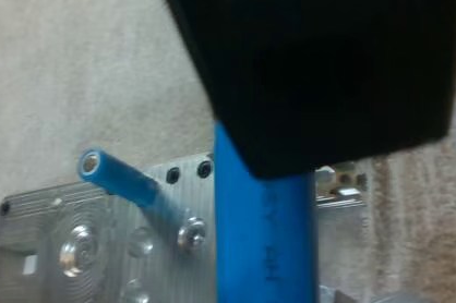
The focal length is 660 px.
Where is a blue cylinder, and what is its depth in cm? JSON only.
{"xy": [266, 247], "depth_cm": 9.5}
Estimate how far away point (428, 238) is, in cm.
34.7
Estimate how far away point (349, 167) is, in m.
0.381
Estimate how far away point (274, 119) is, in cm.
7.4
